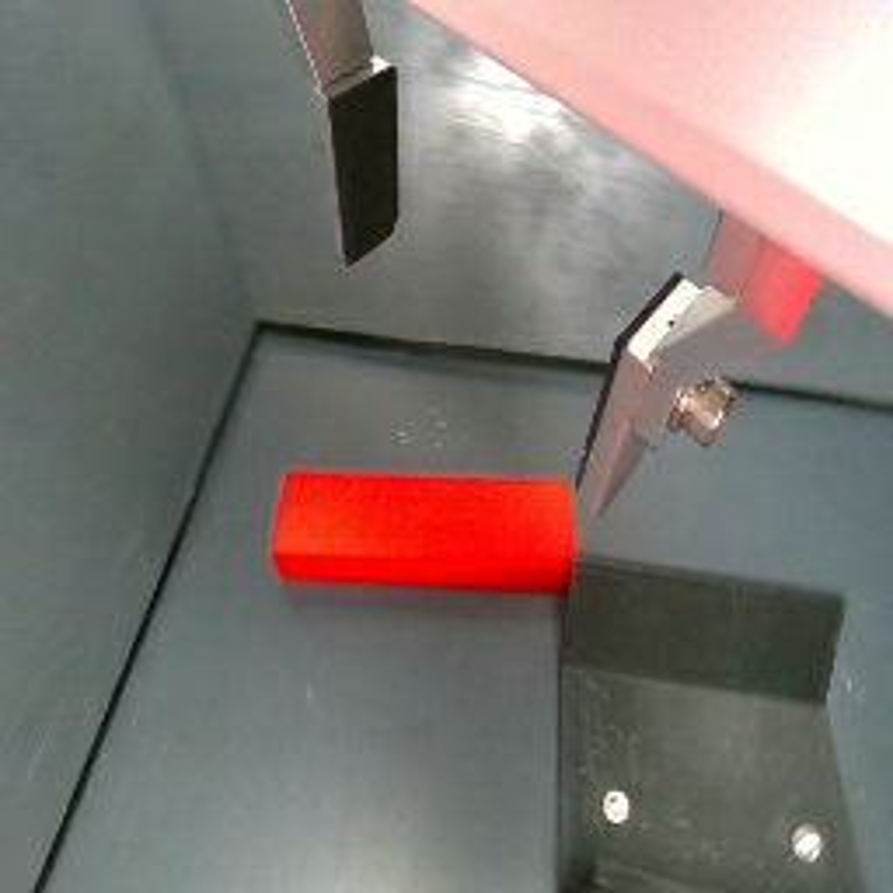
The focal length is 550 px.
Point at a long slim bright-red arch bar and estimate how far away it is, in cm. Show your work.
Position in the image: (511, 535)
Opposite edges: (277, 522), (573, 538)
Apparent size = √((573 − 277)² + (538 − 522)²) = 296 px
True size ≈ 14.8 cm
Depth = focal length × true size / apparent size = 550 × 14.8 / 296 = 27.5 cm
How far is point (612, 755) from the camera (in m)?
0.24
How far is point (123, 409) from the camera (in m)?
0.28
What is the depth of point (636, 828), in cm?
22.4
